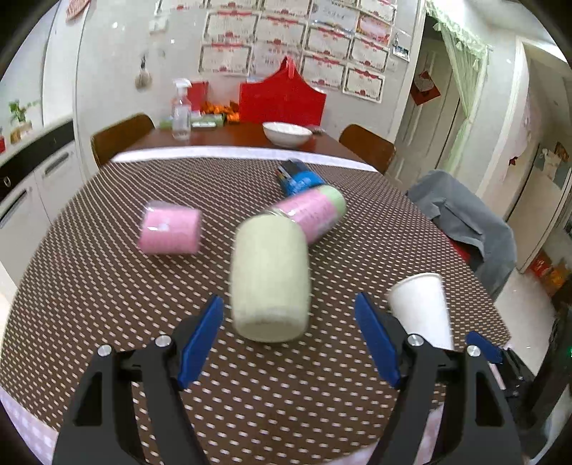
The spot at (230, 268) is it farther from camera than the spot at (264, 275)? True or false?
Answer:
True.
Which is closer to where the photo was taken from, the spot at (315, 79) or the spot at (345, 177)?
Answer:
The spot at (345, 177).
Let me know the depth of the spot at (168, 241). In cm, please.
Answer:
22.7 centimeters.
